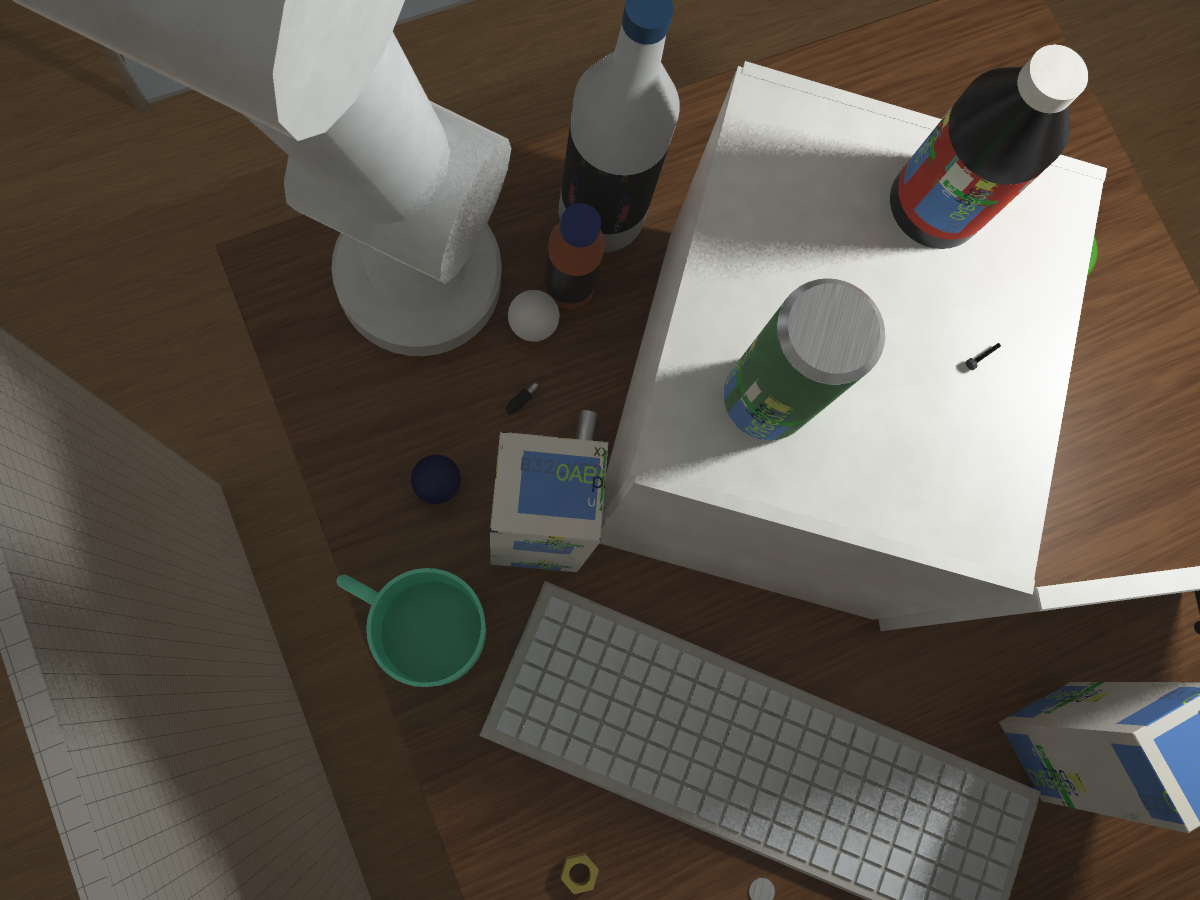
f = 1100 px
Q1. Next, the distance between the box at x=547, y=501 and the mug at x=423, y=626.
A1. around 9.0 inches

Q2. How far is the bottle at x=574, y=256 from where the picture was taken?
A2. around 33.0 inches

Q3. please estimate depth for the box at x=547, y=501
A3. around 27.6 inches

